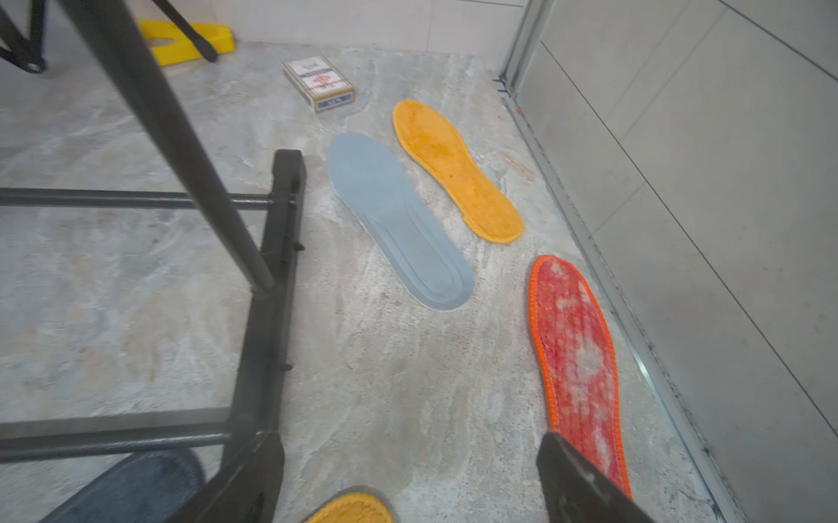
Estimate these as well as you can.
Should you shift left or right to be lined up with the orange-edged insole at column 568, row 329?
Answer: Hmm, right.
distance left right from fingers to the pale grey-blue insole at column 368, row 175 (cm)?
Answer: Something like 4.7 cm to the left.
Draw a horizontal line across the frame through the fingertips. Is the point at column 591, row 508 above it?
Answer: No.
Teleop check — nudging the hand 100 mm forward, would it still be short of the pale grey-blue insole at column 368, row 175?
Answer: yes
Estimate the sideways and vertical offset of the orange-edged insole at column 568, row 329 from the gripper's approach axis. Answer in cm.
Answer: The gripper should go 15.0 cm to the right and 7.5 cm down.
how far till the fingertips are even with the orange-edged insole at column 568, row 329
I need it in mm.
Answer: Around 163 mm to go.
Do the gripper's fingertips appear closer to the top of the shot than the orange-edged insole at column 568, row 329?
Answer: No.
